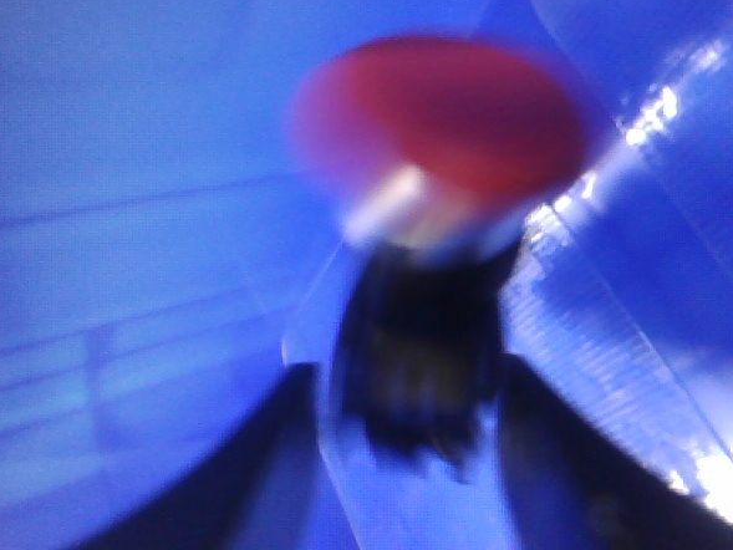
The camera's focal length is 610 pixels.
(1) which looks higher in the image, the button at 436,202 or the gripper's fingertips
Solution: The button at 436,202.
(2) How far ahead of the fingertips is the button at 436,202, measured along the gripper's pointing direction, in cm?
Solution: 0.6 cm.
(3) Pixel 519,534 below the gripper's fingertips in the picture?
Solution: Yes.
